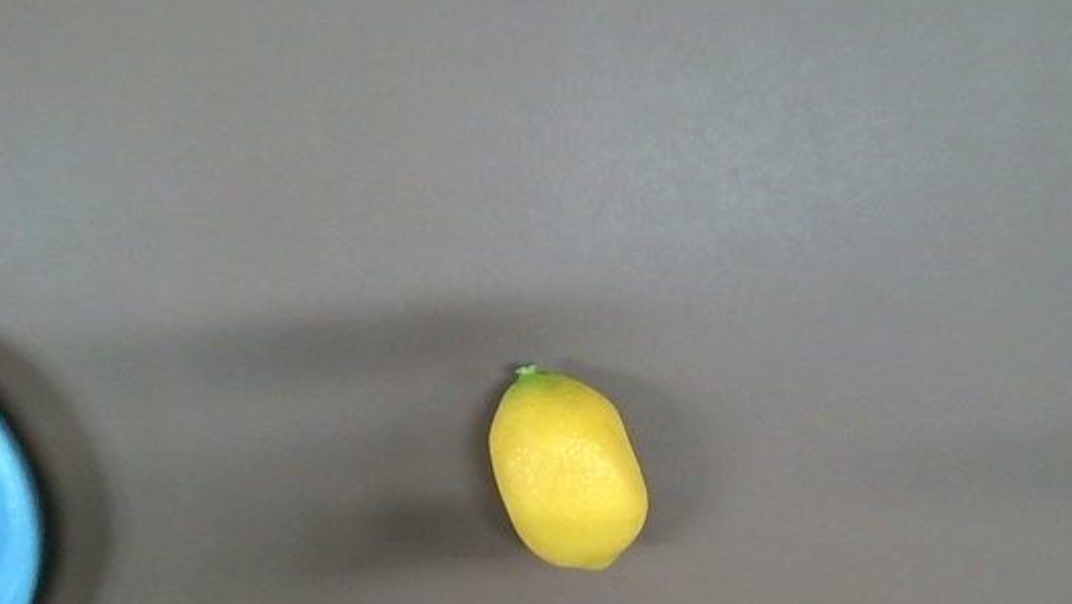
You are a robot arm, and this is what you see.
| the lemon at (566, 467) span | 9.6 cm |
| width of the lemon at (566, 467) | 5.7 cm |
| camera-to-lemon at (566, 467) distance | 31.7 cm |
